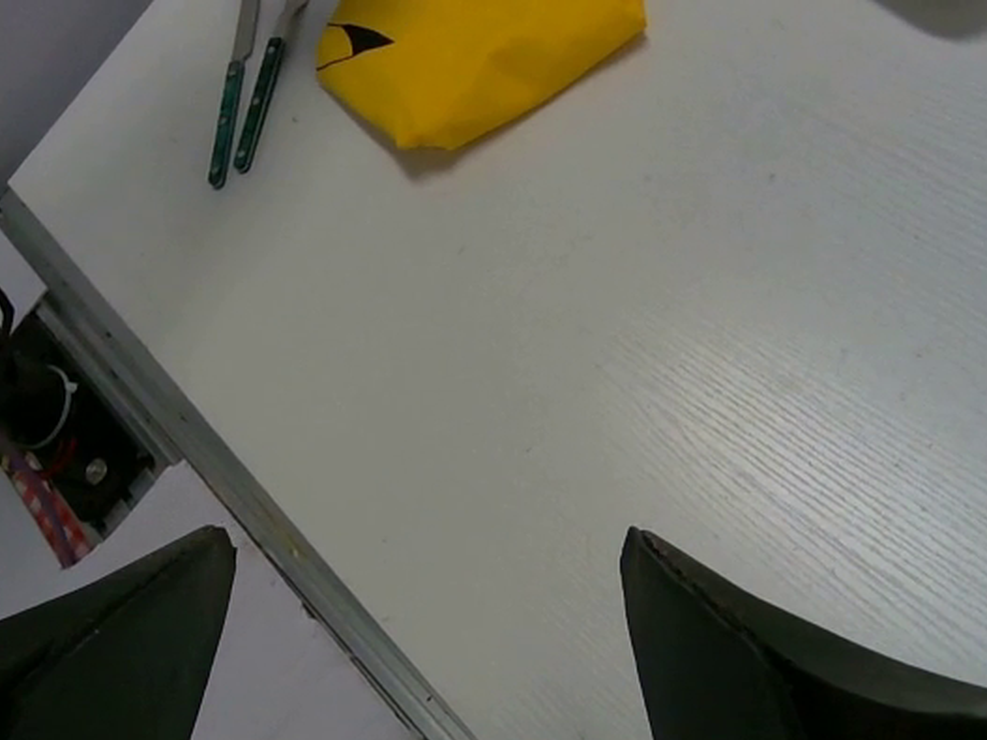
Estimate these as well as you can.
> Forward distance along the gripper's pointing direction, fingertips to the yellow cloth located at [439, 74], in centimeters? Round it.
41
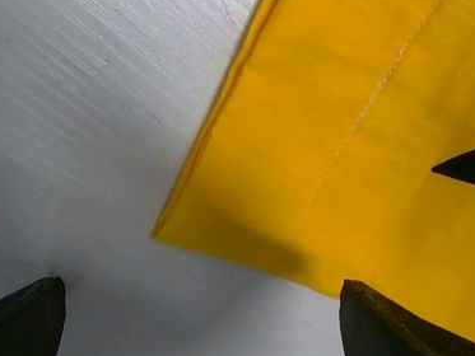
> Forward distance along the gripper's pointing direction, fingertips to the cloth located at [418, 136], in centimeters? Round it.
4
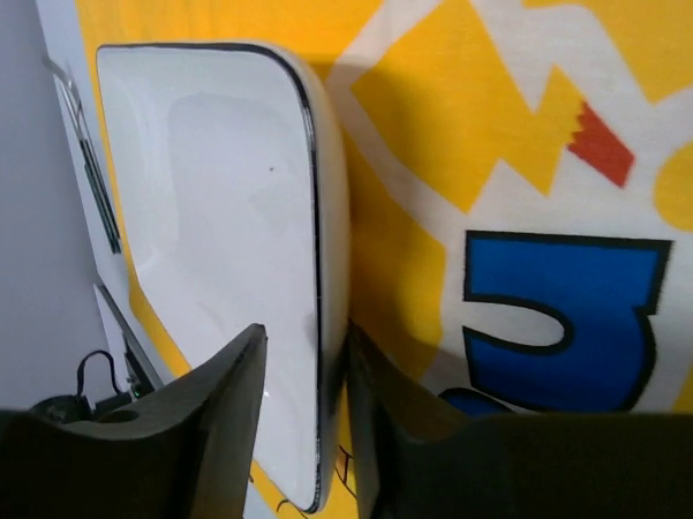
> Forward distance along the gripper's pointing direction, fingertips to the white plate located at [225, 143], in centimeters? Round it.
7
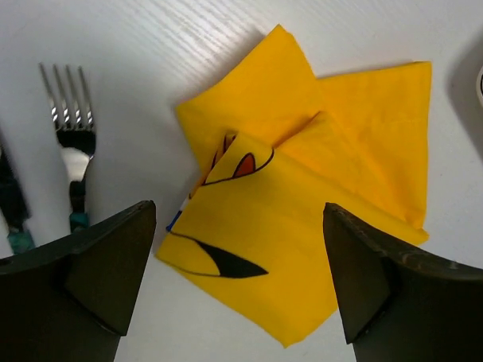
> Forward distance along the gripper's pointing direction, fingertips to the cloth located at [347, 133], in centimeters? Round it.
10
